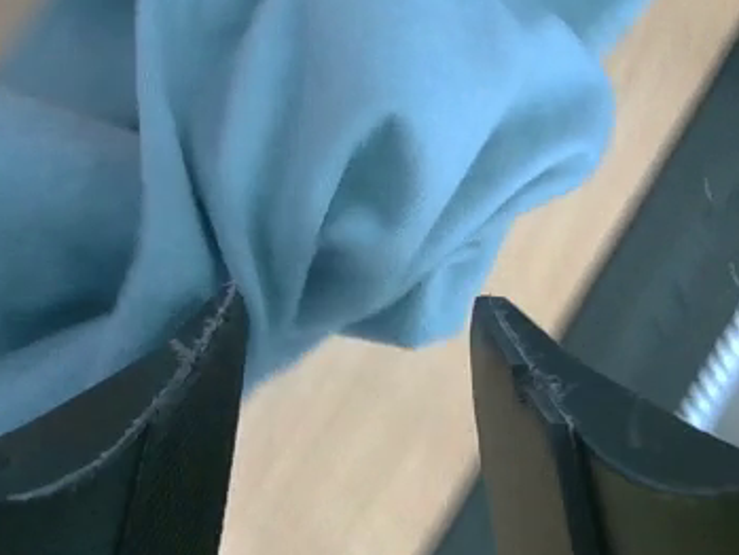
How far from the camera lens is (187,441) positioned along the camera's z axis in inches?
4.02

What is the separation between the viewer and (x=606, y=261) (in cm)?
50.4

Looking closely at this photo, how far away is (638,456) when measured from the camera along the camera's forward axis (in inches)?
2.99

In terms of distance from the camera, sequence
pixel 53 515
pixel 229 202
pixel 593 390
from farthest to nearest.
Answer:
pixel 229 202
pixel 593 390
pixel 53 515

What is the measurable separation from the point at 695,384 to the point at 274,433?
10.75 inches

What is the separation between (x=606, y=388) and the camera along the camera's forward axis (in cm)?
9.8

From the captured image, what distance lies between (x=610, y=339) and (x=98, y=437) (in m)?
0.47

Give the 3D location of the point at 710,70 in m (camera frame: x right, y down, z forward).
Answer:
(0.213, -0.129, 0.504)

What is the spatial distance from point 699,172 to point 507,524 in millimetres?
448

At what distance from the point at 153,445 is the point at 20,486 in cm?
2.1

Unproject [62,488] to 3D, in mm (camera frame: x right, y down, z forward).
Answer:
(-23, 16, 64)

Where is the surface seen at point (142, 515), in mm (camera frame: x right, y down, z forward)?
(-22, 23, 84)

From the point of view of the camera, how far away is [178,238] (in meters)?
0.17

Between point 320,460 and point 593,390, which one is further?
point 320,460

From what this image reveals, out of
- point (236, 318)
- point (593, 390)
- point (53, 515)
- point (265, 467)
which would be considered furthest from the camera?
point (265, 467)

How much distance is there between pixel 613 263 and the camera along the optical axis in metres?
0.50

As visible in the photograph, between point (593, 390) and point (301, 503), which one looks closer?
point (593, 390)

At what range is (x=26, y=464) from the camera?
0.07 m

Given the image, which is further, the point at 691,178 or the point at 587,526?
the point at 691,178

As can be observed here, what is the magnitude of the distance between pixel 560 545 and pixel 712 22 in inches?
19.35

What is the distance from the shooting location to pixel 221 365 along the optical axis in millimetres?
124

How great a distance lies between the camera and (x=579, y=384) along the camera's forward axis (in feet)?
0.33

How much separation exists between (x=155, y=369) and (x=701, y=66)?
481mm
